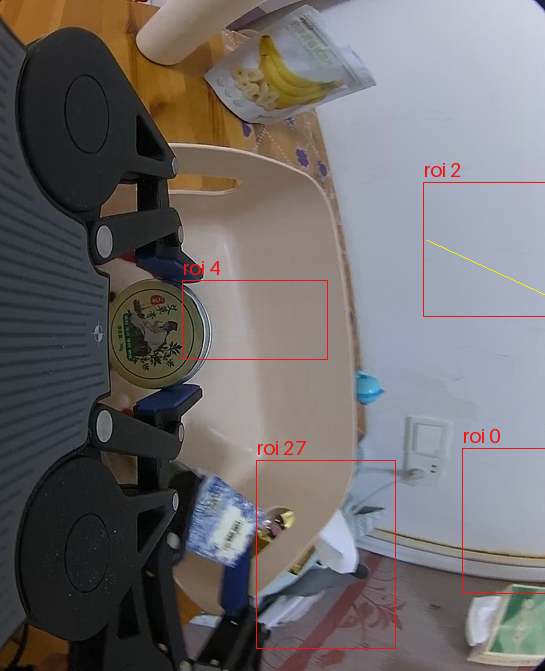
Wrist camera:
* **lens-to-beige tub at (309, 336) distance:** 277 millimeters
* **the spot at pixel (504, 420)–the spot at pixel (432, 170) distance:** 423 millimeters
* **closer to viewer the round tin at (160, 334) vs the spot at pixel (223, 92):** The round tin at (160, 334)
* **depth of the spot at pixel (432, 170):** 366 millimeters
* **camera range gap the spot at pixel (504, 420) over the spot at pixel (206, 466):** 122 millimeters
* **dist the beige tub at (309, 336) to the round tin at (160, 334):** 168 millimeters
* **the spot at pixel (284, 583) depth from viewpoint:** 392 millimeters
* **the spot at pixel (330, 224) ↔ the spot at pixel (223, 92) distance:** 212 millimeters
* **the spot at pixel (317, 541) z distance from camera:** 324 millimeters
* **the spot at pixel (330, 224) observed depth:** 233 millimeters
